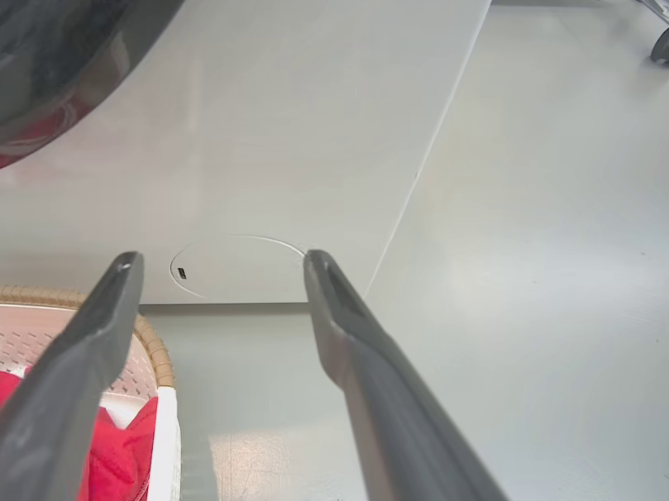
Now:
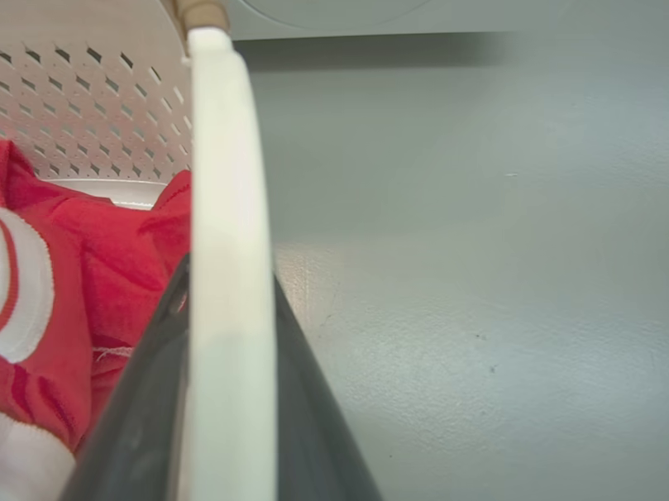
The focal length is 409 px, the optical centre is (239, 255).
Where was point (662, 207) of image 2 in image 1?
[457, 414]
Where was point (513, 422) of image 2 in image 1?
out of view
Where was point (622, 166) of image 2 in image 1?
[432, 388]
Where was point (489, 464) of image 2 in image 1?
out of view
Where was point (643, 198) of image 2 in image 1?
[446, 409]
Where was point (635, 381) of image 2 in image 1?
out of view
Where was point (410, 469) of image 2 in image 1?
out of view
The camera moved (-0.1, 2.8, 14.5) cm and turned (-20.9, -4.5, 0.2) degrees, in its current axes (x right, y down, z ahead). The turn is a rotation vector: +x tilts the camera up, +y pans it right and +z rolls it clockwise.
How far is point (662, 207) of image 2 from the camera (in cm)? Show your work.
Same point in image 1: (457, 414)
Lens distortion: too large to triangulate
Estimated depth: about 18.7 cm
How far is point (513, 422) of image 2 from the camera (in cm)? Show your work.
Same point in image 1: out of view, so can't triangulate
Estimated depth: about 17.6 cm
